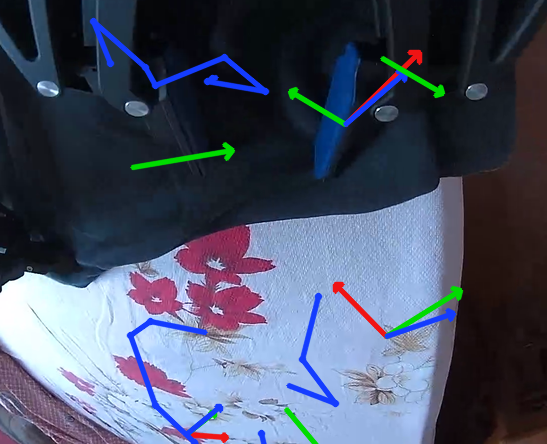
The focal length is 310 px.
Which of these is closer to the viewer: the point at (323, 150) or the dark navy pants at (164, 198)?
the point at (323, 150)
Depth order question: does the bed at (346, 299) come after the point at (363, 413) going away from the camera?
no
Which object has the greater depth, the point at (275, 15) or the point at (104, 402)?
the point at (104, 402)
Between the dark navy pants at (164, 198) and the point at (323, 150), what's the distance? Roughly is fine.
about 9cm
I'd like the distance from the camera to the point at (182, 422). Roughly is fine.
about 42cm
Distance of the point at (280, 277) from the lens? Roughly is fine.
about 18cm
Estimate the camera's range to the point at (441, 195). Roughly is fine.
about 14cm
